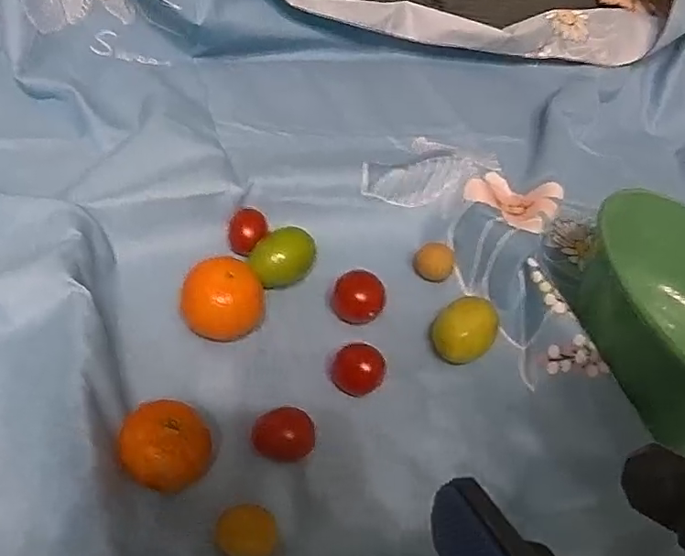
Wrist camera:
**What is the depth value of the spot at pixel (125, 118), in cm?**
42.0 centimeters, roughly.

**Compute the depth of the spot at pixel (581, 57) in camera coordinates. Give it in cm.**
That's 65.9 centimeters.

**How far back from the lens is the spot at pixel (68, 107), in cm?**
It's about 41.7 centimeters away.

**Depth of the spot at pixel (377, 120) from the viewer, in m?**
I'd say 0.505 meters.

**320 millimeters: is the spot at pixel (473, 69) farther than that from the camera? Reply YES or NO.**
YES

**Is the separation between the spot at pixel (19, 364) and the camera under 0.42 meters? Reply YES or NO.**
YES

